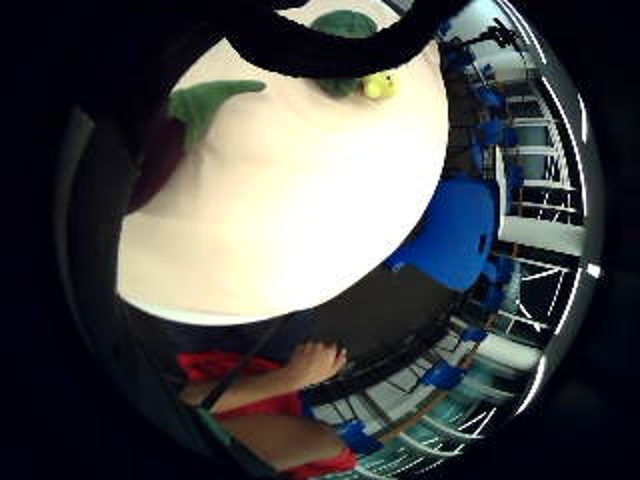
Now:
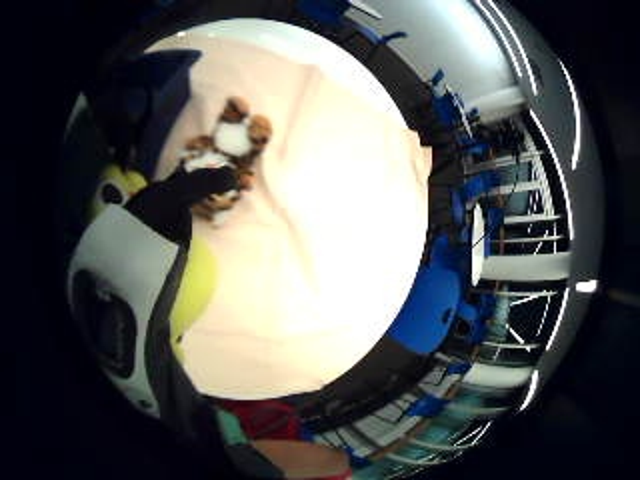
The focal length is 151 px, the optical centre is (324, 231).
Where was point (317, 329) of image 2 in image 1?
[300, 144]
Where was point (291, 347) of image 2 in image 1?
[250, 170]
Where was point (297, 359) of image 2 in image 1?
[261, 204]
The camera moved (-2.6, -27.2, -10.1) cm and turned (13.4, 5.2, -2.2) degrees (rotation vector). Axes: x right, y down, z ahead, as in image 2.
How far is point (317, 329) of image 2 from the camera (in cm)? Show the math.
In image 1: (300, 144)
Lens distortion: too large to triangulate
Estimated depth ~ 28.2 cm
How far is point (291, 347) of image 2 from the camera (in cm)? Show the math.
In image 1: (250, 170)
Lens distortion: too large to triangulate
Estimated depth ~ 25.4 cm
